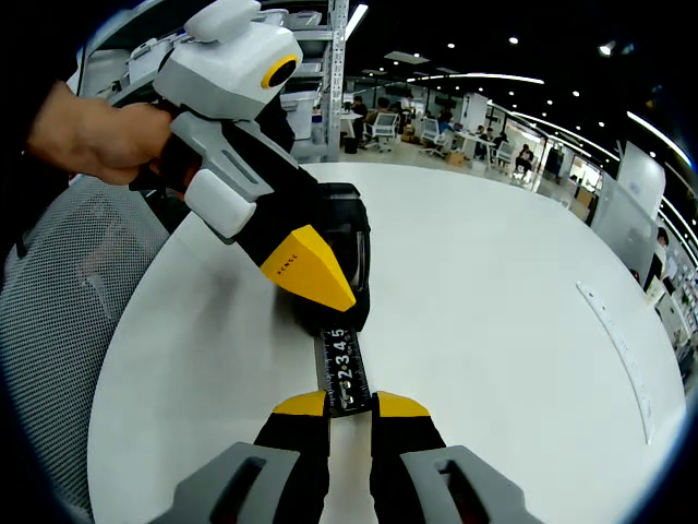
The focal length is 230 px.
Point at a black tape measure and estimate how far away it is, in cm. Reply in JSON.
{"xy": [347, 390], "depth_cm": 10.9}
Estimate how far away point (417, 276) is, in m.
0.213
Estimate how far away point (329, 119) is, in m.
0.834
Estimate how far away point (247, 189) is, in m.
0.091
